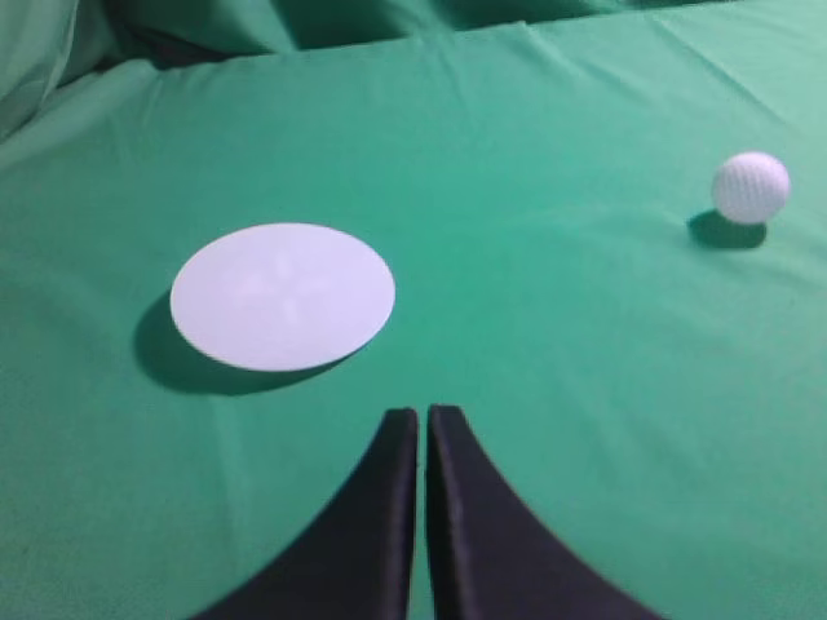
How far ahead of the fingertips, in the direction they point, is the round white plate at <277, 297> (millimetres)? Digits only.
214
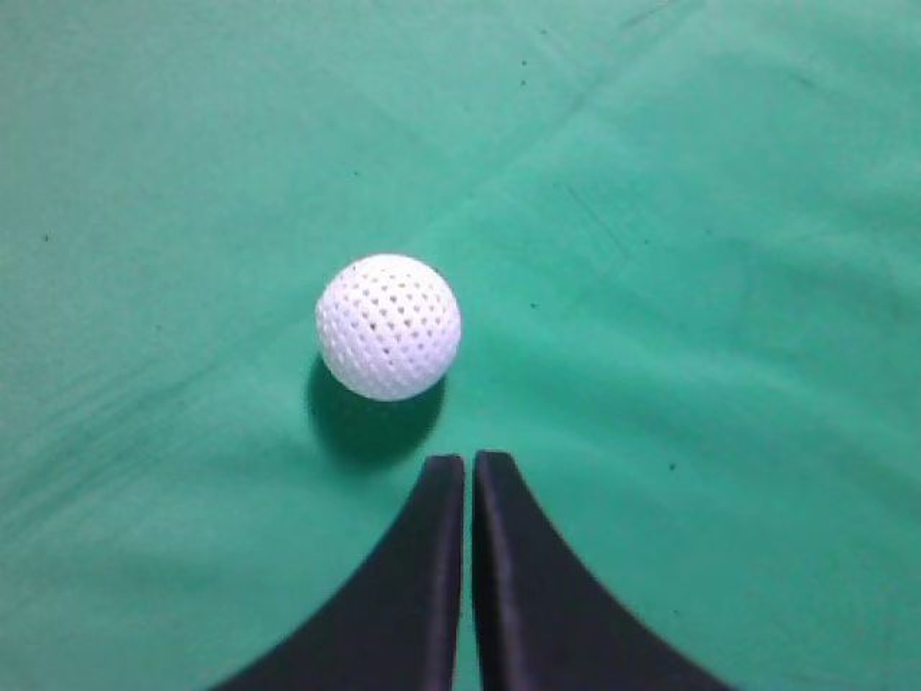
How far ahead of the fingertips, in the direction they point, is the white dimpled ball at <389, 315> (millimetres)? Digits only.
63
